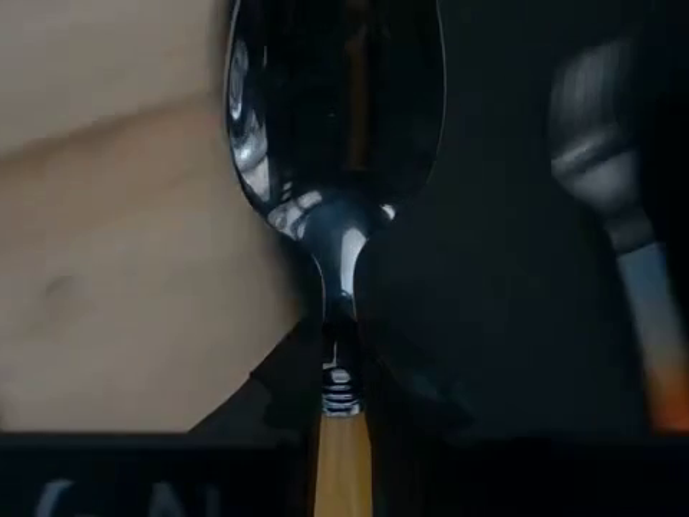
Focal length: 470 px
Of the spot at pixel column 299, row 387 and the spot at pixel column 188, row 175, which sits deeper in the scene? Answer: The spot at pixel column 188, row 175 is further away.
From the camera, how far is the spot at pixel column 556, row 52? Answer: 0.20 meters, roughly.
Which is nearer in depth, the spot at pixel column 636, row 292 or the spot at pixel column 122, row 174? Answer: It's the spot at pixel column 122, row 174.
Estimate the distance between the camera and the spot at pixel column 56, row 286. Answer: Around 0.17 meters.
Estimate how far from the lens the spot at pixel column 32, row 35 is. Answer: About 0.17 meters from the camera.
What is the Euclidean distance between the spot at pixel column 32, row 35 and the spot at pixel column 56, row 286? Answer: Around 0.10 meters.
